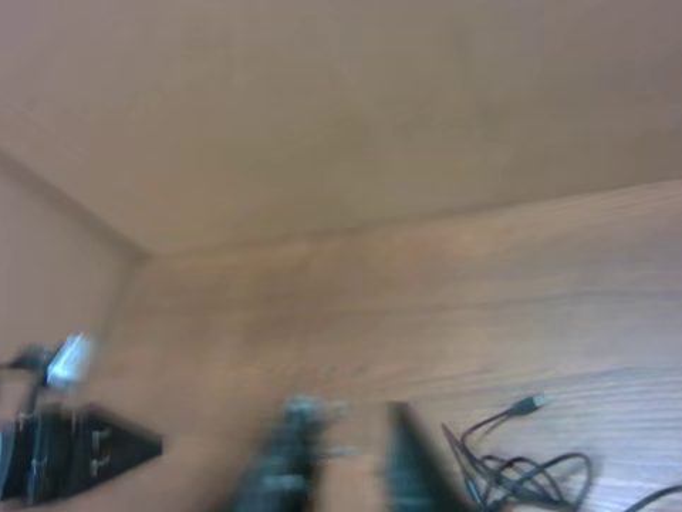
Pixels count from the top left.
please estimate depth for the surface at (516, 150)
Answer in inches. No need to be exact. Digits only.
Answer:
24
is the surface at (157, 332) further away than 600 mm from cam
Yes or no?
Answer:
yes
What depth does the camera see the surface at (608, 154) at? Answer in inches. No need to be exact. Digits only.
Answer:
23
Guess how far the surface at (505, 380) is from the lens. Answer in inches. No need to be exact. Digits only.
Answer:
23
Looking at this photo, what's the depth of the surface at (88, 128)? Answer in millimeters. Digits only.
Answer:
725
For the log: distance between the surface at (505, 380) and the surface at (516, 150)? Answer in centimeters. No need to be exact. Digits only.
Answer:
30
